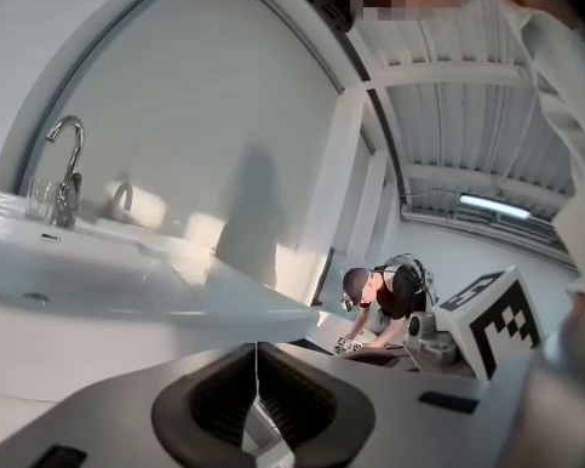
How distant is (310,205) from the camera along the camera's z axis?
1.380 metres

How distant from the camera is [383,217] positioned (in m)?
2.648

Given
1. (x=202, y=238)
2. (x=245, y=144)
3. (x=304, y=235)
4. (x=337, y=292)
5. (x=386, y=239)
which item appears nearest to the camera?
(x=202, y=238)

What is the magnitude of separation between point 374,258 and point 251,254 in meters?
2.106

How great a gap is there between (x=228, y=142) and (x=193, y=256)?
575 mm

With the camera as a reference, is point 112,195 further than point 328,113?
No

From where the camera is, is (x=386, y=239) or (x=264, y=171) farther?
(x=386, y=239)

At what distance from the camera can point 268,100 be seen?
95.4cm

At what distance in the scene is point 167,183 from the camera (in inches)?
24.39

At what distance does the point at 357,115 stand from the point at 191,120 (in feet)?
4.635

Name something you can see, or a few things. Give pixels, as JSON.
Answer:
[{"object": "sink", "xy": [52, 274]}]

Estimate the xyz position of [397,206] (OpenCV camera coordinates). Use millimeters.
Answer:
(1851, -503, 3128)

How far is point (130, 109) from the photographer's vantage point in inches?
17.82

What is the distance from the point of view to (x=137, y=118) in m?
0.481

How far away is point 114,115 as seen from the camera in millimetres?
413

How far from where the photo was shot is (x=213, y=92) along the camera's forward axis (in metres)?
0.703

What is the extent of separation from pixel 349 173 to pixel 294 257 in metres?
0.797

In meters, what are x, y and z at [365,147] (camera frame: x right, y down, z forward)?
(0.857, -1.005, 2.061)
